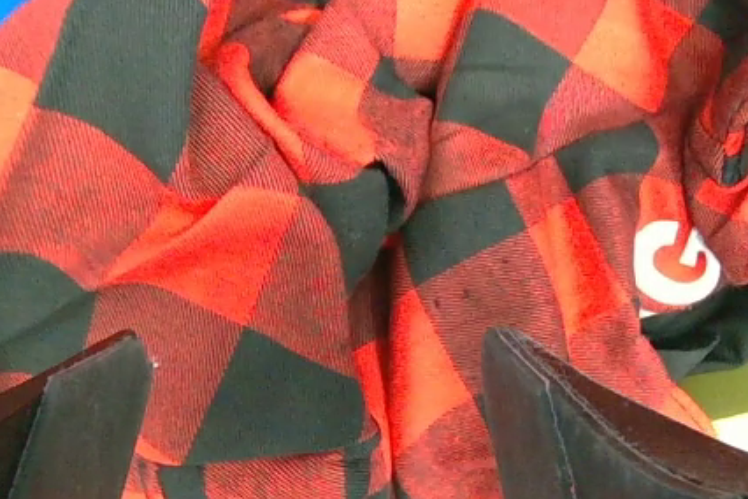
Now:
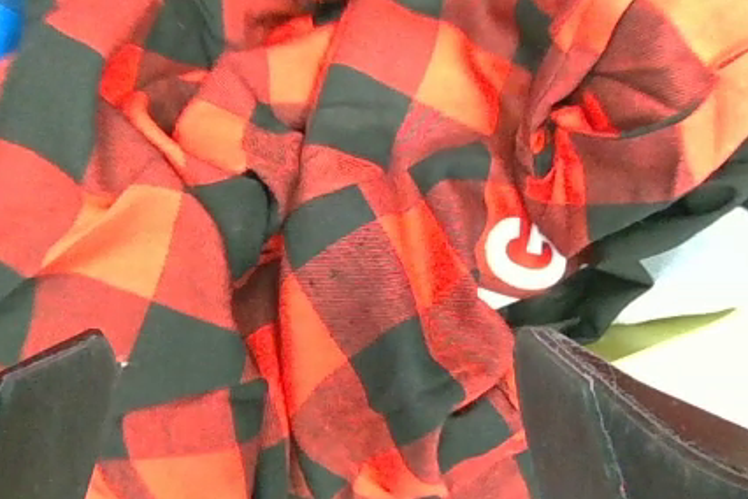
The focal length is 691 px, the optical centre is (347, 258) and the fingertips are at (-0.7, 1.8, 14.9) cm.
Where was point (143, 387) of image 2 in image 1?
[232, 434]
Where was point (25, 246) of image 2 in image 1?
[85, 251]
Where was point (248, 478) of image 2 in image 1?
out of view
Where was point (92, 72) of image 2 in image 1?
[188, 28]
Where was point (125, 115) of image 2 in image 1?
[224, 81]
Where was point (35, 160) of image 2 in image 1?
[103, 142]
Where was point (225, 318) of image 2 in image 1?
[340, 360]
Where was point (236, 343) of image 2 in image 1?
[352, 391]
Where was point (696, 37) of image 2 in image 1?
out of view
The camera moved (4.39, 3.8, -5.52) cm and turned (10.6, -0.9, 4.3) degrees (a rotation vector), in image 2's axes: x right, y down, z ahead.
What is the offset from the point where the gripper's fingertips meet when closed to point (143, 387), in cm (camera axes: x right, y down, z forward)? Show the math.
Match in image 1: (232, 434)
Lens distortion: small
With the camera's turn undone = (232, 434) rotated by (-10.6, 0.9, -4.3) degrees = (255, 586)
Disparity in y = 586 - 387 = 199 px
Pixels from centre = 586 - 258 = 328 px
Depth = (focal length · move down - pixels from centre · move ahead) / disparity = (691 · 3.8 - 328 · (-5.52)) / 199 = (2625.8 - (-1810.56)) / 199 = 4436.36 / 199 = 22.3 cm
Right of the camera = (x - centre x) · depth / focal length = (143 - 347) · 22.3 / 691 = -6.6 cm
Down from the camera = (y - centre y) · depth / focal length = (387 - 258) · 22.3 / 691 = 4.2 cm
From the fingertips = (right, down, depth) - fingertips = (-6.6, 4.2, 22.3) - (-0.7, 1.8, 14.9) = (-5.9, 2.4, 7.4) cm
Would closing now pinch that exact spot? no
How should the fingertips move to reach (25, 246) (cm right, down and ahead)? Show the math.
Match in image 1: (85, 251)
Lens distortion: small
With the camera's turn undone = (85, 251) rotated by (-10.6, 0.9, -4.3) degrees = (98, 399)
Disparity in y = 399 - 246 = 153 px
Pixels from centre = 399 - 258 = 141 px
Depth = (focal length · move down - pixels from centre · move ahead) / disparity = (691 · 3.8 - 141 · (-5.52)) / 153 = (2625.8 - (-778.32)) / 153 = 3404.12 / 153 = 22.2 cm
Right of the camera = (x - centre x) · depth / focal length = (25 - 347) · 22.2 / 691 = -10.3 cm
Down from the camera = (y - centre y) · depth / focal length = (246 - 258) · 22.2 / 691 = -0.4 cm
From the fingertips = (right, down, depth) - fingertips = (-10.3, -0.4, 22.2) - (-0.7, 1.8, 14.9) = (-9.6, -2.2, 7.3) cm
Would closing now pinch that exact spot? no
